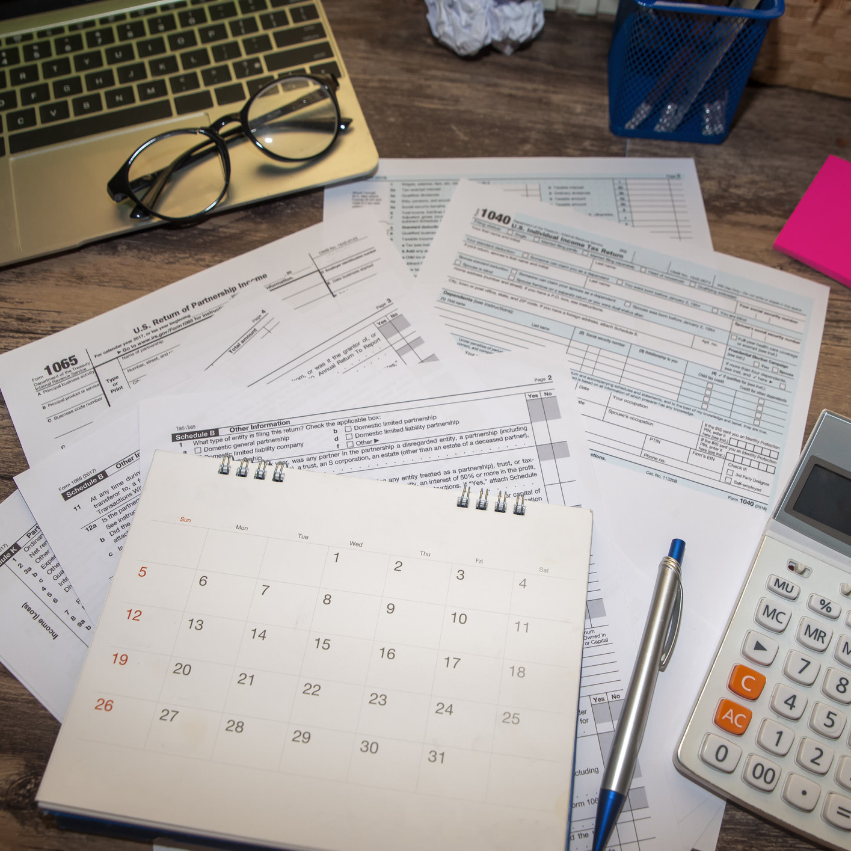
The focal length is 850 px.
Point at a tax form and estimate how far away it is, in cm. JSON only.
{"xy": [535, 180], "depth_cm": 48.3}
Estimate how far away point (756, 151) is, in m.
0.49
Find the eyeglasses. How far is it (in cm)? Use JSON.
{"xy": [205, 151], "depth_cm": 45.5}
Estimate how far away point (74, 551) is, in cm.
39.1
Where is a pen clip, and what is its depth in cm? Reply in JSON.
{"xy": [672, 627], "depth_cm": 38.8}
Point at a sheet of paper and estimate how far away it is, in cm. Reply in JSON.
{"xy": [172, 331], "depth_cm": 43.4}
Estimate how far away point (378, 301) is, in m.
0.45
